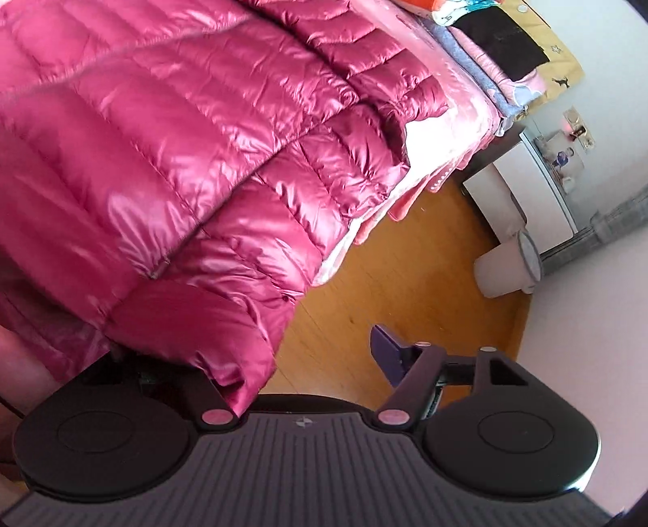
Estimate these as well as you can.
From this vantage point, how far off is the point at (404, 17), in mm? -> About 804 millimetres.
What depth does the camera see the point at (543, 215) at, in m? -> About 1.04 metres.
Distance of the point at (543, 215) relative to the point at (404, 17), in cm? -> About 99 centimetres.
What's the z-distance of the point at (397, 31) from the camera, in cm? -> About 66 centimetres.
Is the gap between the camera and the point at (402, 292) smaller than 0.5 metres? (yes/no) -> No.
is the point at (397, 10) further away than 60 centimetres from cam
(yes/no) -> Yes.
